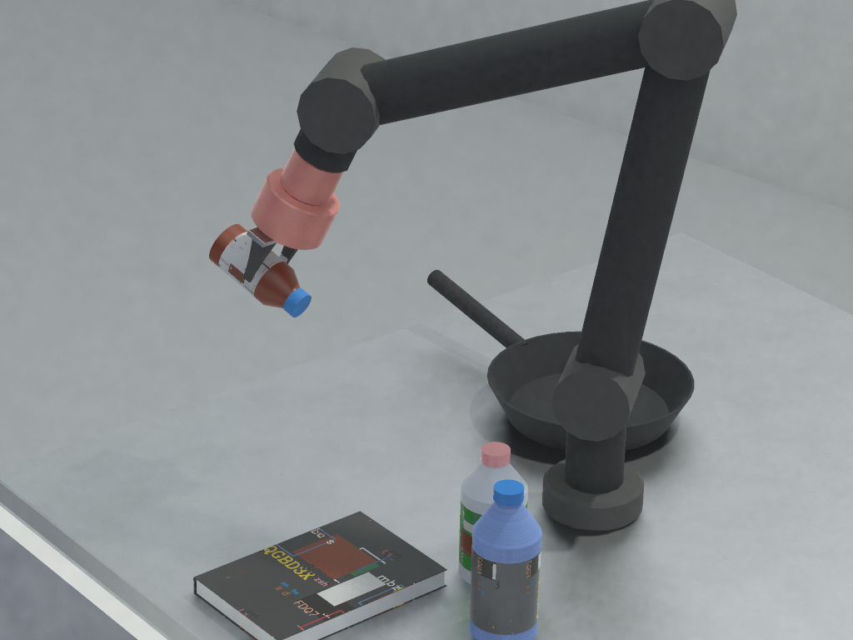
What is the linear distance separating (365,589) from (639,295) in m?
0.412

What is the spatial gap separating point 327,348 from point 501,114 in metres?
1.262

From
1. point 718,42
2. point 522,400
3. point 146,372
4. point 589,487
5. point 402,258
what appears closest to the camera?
point 718,42

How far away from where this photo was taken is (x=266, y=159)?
5.723 metres

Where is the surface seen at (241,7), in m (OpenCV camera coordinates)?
(-0.477, -0.807, 6.607)

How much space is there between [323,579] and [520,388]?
19.65 inches

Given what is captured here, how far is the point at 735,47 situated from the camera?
559.4 cm

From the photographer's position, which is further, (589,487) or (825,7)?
(825,7)

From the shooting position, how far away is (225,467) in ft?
9.336

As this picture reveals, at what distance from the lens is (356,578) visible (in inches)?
102.64

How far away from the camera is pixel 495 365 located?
9.796 feet

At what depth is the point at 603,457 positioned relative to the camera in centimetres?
272.1

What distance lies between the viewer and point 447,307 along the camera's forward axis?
16.658ft

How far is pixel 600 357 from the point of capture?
2.666 m

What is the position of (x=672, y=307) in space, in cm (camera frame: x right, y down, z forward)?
(31.1, -1.6, 322.7)

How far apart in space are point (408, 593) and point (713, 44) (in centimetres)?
63.5

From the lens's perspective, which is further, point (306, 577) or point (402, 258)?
point (402, 258)
